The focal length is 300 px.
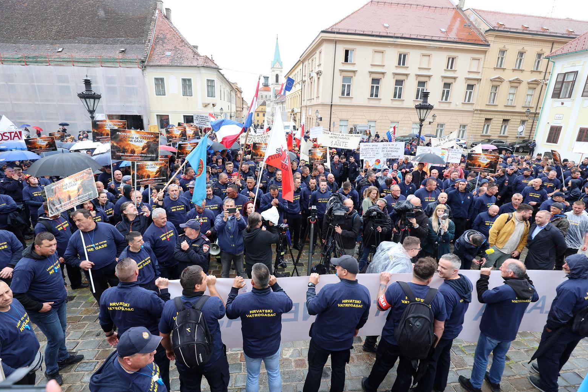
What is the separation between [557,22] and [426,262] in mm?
49038

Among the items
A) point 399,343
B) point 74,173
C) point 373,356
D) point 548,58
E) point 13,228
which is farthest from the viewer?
point 548,58

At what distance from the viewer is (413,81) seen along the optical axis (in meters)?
33.4

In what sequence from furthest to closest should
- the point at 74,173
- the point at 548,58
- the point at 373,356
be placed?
the point at 548,58 > the point at 74,173 > the point at 373,356

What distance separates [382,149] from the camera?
9.91m

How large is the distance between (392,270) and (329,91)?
105ft

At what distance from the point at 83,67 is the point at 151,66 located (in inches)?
215

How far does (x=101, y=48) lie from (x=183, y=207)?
29.5 meters

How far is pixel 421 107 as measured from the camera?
426 inches

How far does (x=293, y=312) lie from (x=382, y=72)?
3389cm

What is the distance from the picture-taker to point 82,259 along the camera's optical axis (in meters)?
4.80

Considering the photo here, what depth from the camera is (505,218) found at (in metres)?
5.73

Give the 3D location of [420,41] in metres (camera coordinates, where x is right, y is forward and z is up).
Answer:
(13.59, 32.06, 16.66)

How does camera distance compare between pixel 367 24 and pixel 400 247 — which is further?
pixel 367 24

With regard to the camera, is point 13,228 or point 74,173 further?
point 13,228

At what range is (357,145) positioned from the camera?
11.7 meters

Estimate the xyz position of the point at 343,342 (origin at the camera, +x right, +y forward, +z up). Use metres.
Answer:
(0.56, 3.36, -1.66)

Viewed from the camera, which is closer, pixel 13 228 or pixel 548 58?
pixel 13 228

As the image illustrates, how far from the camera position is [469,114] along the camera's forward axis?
34688 mm

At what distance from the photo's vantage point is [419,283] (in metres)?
3.36

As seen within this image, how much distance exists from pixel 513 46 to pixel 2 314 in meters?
43.9

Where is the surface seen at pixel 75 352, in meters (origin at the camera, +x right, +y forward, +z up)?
(-3.20, 4.39, -2.30)

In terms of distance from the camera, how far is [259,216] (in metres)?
5.38
